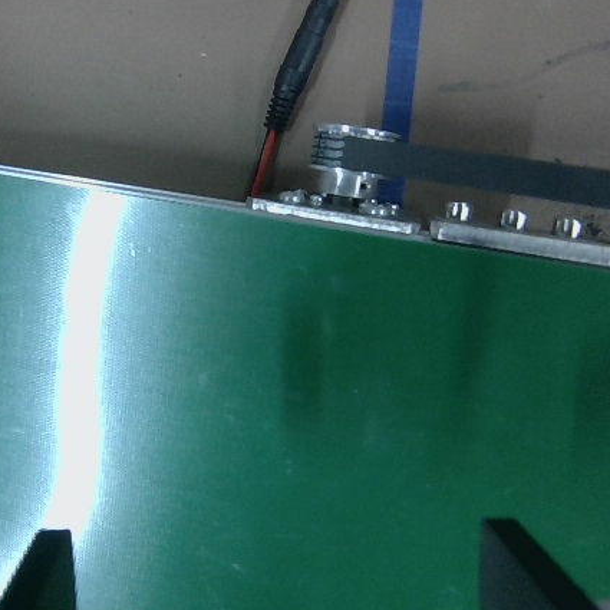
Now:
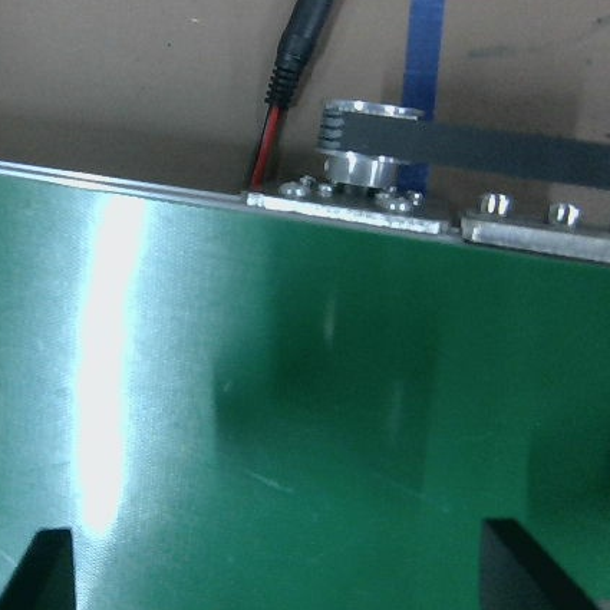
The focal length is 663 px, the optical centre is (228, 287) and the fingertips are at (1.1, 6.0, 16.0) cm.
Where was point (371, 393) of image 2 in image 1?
[350, 374]
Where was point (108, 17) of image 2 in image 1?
[126, 51]
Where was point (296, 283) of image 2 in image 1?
[291, 275]
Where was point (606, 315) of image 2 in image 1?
[548, 301]
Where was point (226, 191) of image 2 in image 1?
[231, 199]
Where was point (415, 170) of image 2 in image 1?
[393, 183]
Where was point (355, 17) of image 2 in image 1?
[342, 55]
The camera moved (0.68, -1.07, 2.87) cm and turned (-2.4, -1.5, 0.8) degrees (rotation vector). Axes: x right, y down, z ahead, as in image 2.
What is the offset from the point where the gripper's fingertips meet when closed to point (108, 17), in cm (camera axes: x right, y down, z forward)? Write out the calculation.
In image 1: (126, 51)
Lens distortion: small
Corrected for the turn = (126, 51) rotated by (2.4, 1.5, -0.8) degrees = (139, 22)
Shift in x = 139 - 108 = 31 px
Pixels from centre = 139 - 228 = -89 px
Depth = (focal length * move right - pixels from centre * move ahead) / shift = (663 * 0.68 - (-89) * 2.87) / 31 = (450.84 - (-255.43)) / 31 = 706.27 / 31 = 22.8 cm
Right of the camera = (x - centre x) * depth / focal length = (108 - 228) * 22.8 / 663 = -4.1 cm
Down from the camera = (y - centre y) * depth / focal length = (17 - 287) * 22.8 / 663 = -9.3 cm
From the fingertips = (right, down, depth) - fingertips = (-4.1, -9.3, 22.8) - (1.1, 6.0, 16.0) = (-5.2, -15.3, 6.8) cm
Would the fingertips close on that exact spot? no
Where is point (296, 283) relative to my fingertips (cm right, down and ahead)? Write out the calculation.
In image 1: (291, 275)
Lens distortion: small
Corrected for the turn = (291, 275) rotated by (2.4, 1.5, -0.8) degrees = (308, 246)
Shift in y = 246 - 283 = -37 px
Pixels from centre = 246 - 287 = -41 px
Depth = (focal length * move down - pixels from centre * move ahead) / shift = (663 * (-1.07) - (-41) * 2.87) / (-37) = (-709.41 - (-117.67)) / (-37) = -591.74 / (-37) = 16.0 cm
Right of the camera = (x - centre x) * depth / focal length = (296 - 228) * 16.0 / 663 = 1.6 cm
Down from the camera = (y - centre y) * depth / focal length = (283 - 287) * 16.0 / 663 = -0.1 cm
From the fingertips = (right, down, depth) - fingertips = (1.6, -0.1, 16.0) - (1.1, 6.0, 16.0) = (0.5, -6.1, 0.0) cm
Would the fingertips close on that exact spot? no
